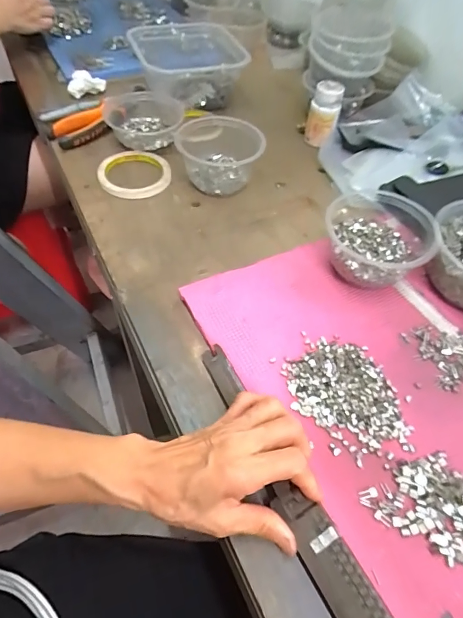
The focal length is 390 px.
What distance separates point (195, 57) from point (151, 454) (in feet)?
2.392

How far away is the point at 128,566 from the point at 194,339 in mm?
290

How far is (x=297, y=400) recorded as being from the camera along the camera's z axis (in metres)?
0.352

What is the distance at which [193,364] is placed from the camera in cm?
38.2

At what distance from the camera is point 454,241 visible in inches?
16.64

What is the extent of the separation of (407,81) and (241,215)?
376 mm

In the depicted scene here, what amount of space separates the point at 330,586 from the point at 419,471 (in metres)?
0.115

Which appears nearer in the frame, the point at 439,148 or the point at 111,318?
the point at 439,148

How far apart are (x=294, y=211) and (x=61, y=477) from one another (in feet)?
1.335

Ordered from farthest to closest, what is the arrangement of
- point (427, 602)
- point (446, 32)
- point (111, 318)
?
1. point (111, 318)
2. point (446, 32)
3. point (427, 602)

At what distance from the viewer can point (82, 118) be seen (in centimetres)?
57.9

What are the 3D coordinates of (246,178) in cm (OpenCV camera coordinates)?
(2.1, -18.0, 54.3)

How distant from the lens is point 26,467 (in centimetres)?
28.6

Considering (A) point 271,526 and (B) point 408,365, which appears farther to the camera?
(B) point 408,365

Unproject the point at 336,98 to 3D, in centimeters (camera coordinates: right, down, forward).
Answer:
(15.0, -30.1, 56.2)

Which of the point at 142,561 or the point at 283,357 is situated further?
the point at 142,561

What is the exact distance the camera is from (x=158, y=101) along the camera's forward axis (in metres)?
0.602

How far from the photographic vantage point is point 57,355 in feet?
3.788

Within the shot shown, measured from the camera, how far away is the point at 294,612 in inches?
10.66

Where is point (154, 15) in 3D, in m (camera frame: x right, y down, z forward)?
(-0.163, -0.620, 0.831)

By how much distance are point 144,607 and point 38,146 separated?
2.549 ft

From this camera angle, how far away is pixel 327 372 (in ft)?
1.175

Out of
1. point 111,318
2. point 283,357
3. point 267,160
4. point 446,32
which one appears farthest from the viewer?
point 111,318
